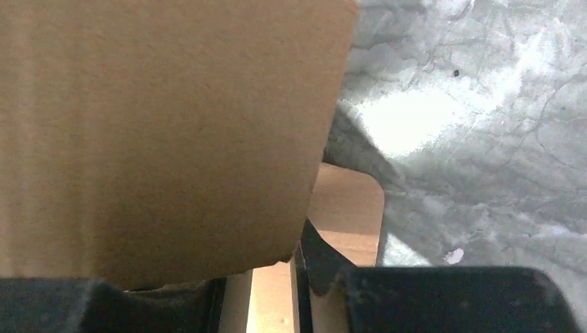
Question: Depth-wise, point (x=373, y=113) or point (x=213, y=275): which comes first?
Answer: Point (x=213, y=275)

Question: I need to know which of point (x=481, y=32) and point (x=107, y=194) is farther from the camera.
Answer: Point (x=481, y=32)

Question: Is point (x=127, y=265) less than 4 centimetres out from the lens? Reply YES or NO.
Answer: NO

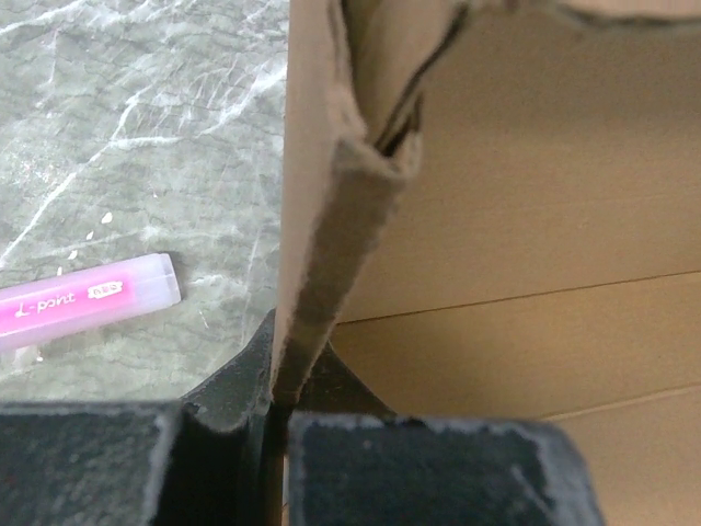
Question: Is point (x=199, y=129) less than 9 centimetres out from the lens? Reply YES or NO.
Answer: NO

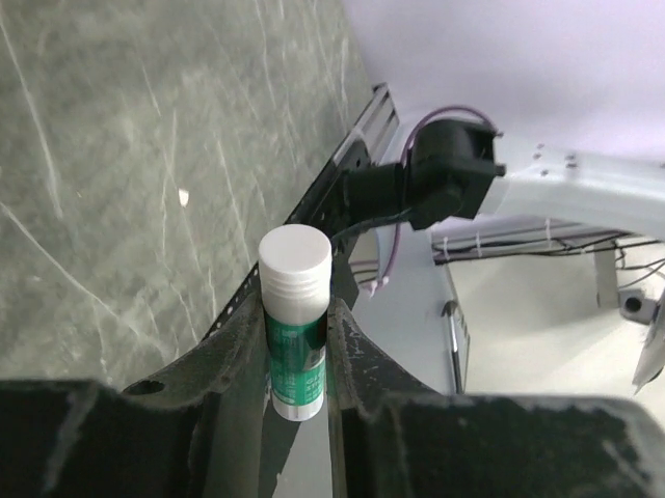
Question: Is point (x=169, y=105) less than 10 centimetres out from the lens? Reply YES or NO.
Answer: NO

